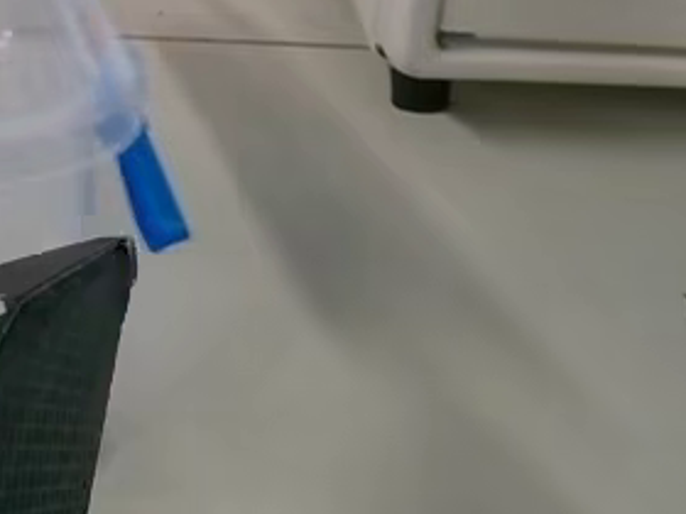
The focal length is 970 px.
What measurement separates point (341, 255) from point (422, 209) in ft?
0.10

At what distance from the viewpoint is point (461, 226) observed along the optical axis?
0.769ft

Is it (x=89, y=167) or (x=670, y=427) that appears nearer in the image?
(x=89, y=167)

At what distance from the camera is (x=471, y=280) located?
0.708 feet

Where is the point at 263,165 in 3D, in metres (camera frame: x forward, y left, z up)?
(0.253, 0.020, 0.024)

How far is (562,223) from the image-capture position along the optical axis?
0.784 ft

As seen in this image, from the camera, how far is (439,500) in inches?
6.43

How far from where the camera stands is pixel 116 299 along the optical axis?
10.0cm

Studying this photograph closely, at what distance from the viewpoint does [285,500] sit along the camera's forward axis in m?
0.16

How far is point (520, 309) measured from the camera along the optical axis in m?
0.21

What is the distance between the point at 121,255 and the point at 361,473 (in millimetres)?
80

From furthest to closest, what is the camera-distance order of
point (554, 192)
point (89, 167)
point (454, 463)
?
point (554, 192), point (454, 463), point (89, 167)

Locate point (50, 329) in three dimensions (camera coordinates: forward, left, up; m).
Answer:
(0.081, 0.024, -0.006)

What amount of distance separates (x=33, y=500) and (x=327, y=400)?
4.23 inches

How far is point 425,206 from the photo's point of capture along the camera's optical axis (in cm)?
24.1

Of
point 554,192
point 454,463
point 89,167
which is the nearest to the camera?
point 89,167

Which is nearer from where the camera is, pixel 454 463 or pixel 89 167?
pixel 89 167

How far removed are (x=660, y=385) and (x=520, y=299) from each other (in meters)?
0.04

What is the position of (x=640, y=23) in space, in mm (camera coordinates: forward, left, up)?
(240, -76, 60)

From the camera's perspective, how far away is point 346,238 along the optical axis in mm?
227

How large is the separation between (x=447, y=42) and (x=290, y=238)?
6.7 centimetres
